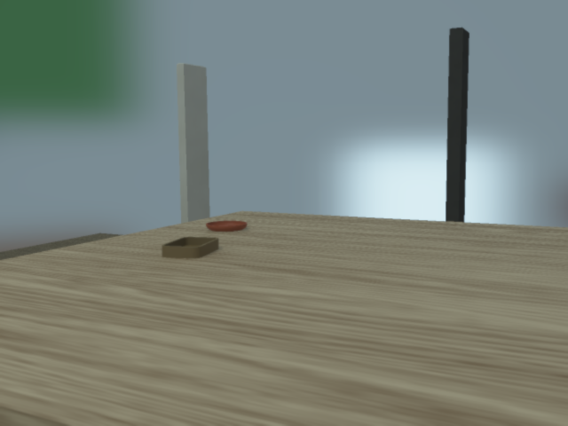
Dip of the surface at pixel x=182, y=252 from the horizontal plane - 90°
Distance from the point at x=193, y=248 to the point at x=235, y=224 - 22.9 cm
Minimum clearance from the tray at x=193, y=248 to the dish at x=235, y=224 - 11.1 cm
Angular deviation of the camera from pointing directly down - 83°
